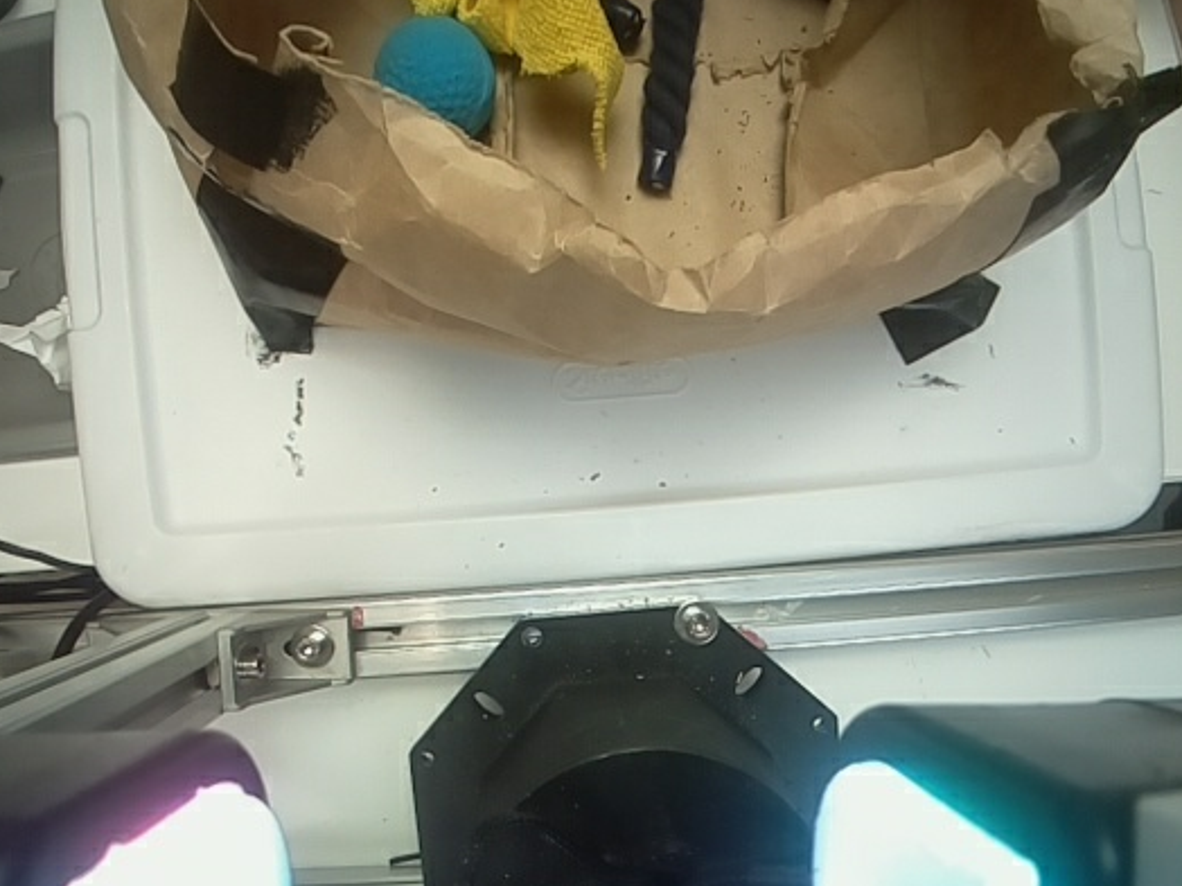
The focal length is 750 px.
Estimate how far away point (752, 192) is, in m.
0.28
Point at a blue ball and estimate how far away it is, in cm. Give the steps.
Location: (436, 73)
Opposite edges: (390, 35), (493, 96)
Apparent span = sqrt((493 - 390)^2 + (96 - 35)^2) = 120 px
Real span: about 3.8 cm
Distance = focal length * real span / apparent span = 750 * 3.8 / 120 = 23.8 cm
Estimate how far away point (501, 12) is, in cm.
24.5
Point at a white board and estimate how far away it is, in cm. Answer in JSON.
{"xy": [628, 452], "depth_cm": 27.3}
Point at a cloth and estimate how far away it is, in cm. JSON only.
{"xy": [517, 14], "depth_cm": 23.7}
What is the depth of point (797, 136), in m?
0.27
